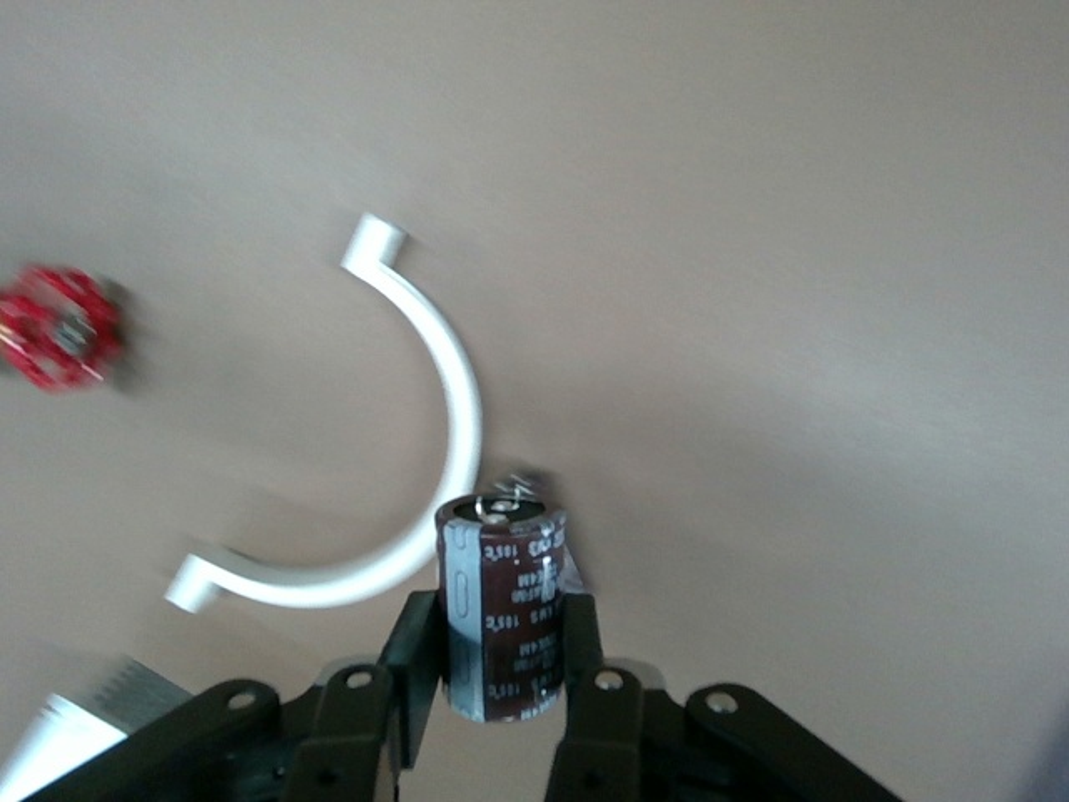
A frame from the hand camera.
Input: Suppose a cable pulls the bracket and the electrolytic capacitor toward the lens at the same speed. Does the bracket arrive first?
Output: No.
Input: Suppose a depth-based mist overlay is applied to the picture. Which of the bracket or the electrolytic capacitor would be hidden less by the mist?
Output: The electrolytic capacitor.
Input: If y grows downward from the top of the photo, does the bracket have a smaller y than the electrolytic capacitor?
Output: Yes.
